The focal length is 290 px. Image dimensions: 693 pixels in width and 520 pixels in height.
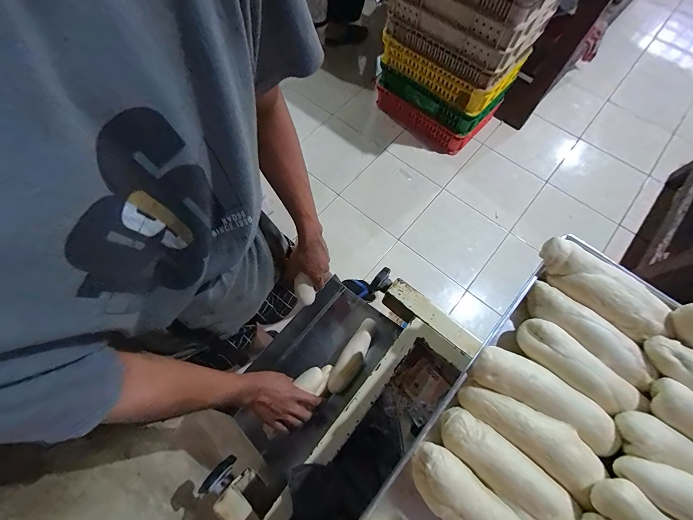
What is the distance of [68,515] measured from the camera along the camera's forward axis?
399mm

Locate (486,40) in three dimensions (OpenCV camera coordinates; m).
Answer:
(0.549, -0.863, 1.159)

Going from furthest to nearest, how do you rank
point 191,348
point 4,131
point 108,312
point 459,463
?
1. point 191,348
2. point 459,463
3. point 108,312
4. point 4,131

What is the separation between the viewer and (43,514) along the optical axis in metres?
0.38

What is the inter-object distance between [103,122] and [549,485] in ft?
1.58

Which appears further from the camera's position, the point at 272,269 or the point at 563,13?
the point at 563,13

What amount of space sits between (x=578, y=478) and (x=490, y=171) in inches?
64.75

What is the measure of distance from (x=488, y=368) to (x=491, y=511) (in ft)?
0.41

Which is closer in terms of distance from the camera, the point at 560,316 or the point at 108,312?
the point at 108,312

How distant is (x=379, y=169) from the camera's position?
1.71 m

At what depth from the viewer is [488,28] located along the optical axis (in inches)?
44.30

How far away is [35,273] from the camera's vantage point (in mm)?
196

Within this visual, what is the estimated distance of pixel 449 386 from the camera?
50.6 cm

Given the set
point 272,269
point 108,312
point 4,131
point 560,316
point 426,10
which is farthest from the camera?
point 426,10

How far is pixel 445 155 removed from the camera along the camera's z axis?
1.69 metres

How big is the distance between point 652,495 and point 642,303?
0.609 feet

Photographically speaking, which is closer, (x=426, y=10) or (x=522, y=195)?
(x=426, y=10)

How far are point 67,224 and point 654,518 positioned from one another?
1.718 ft

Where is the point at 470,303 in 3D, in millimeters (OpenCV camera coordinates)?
(577, 200, 1374)

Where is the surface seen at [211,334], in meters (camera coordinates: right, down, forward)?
(-0.231, 0.127, 0.503)

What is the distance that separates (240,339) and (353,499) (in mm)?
380

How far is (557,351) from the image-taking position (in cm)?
32.1

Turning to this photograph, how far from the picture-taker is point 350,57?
6.427ft
